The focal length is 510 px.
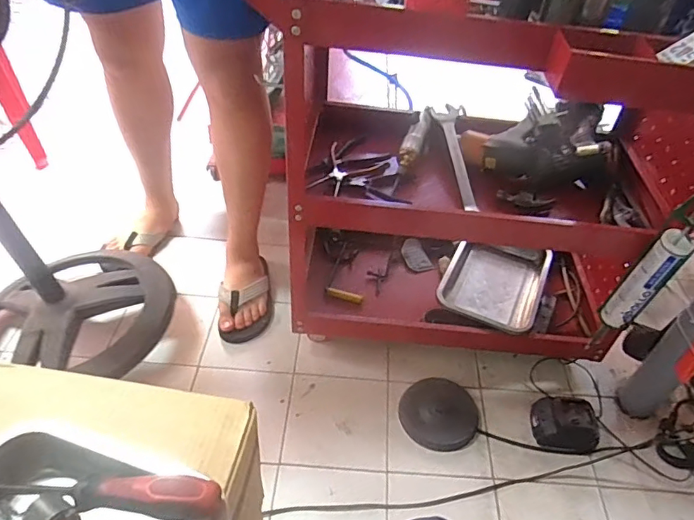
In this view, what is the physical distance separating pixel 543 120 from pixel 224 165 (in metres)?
0.623

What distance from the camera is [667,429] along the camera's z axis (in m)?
0.971

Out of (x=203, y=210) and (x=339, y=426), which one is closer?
(x=339, y=426)

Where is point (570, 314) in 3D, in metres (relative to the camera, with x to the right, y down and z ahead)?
(0.516, 0.128, 1.139)

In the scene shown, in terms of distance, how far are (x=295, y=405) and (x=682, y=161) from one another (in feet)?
2.712

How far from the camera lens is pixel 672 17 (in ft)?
2.338

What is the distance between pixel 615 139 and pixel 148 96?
0.948 m

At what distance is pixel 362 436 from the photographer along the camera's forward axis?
0.952m

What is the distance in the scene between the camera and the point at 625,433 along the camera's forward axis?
97.8 cm

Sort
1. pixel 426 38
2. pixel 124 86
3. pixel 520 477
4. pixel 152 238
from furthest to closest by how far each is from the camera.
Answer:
pixel 152 238 → pixel 124 86 → pixel 520 477 → pixel 426 38

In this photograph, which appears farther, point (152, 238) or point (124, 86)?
point (152, 238)

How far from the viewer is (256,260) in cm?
118.7

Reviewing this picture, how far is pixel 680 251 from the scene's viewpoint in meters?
0.773

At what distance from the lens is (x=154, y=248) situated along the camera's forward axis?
126.7 centimetres

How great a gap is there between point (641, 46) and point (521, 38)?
0.450 ft

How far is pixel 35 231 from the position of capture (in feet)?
4.954

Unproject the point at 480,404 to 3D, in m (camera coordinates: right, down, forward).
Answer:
(0.278, 0.301, 1.026)

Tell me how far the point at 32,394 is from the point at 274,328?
0.654 metres

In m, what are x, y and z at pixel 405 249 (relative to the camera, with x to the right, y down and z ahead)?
(0.145, -0.021, 1.228)

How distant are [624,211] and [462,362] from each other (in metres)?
0.445

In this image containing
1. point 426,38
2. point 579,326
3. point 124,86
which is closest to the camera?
point 426,38

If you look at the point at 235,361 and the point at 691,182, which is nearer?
the point at 691,182

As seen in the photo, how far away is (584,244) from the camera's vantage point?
962 mm
